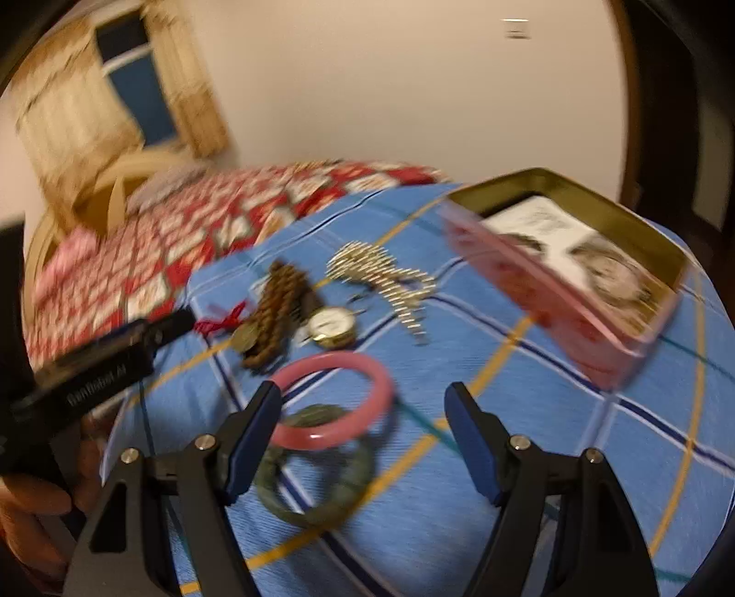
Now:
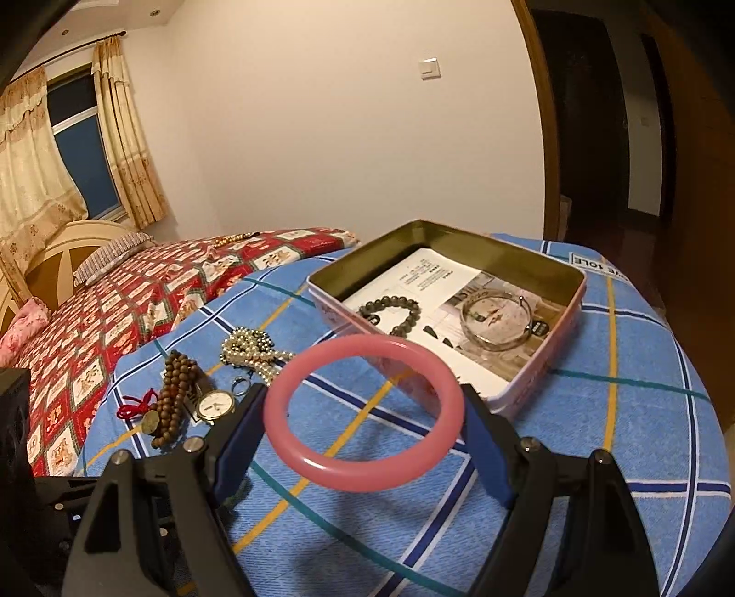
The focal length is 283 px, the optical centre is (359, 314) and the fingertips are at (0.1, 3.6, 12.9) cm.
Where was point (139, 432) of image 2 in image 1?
[223, 351]
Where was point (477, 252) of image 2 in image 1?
[592, 212]
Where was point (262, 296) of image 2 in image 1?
[373, 214]
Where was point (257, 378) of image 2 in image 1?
[376, 298]
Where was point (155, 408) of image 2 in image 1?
[250, 322]
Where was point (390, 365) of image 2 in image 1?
[536, 297]
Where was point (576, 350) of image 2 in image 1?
[676, 324]
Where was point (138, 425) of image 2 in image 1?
[224, 342]
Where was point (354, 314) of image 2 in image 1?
[503, 239]
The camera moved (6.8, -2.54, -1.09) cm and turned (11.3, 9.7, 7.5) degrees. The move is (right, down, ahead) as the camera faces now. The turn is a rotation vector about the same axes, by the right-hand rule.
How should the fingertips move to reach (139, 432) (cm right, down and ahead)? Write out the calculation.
Same point in image 1: (223, 351)
Lens distortion: too large to triangulate
Estimated depth ≈ 18.4 cm
Right of the camera ≈ -20.3 cm
Down from the camera ≈ 11.0 cm
From the fingertips = (right, down, depth) - fingertips = (-20.3, 11.0, 18.4) - (0.1, 3.6, 12.9) = (-20.4, 7.4, 5.5) cm
Would the fingertips close on that exact spot? no
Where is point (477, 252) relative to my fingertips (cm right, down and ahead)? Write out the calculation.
Same point in image 1: (592, 212)
Lens distortion: too large to triangulate
Estimated depth ≈ 25.8 cm
Right of the camera ≈ 11.8 cm
Down from the camera ≈ -6.1 cm
From the fingertips = (right, down, depth) - fingertips = (11.8, -6.1, 25.8) - (0.1, 3.6, 12.9) = (11.7, -9.7, 12.9) cm
Would the fingertips close on that exact spot? no
